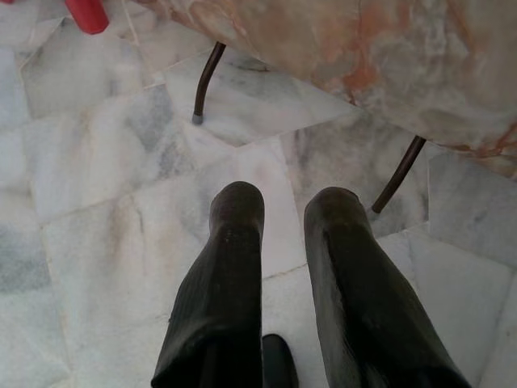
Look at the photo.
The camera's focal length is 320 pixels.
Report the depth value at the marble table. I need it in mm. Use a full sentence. Judging by eye, the marble table is 417 millimeters from the camera.
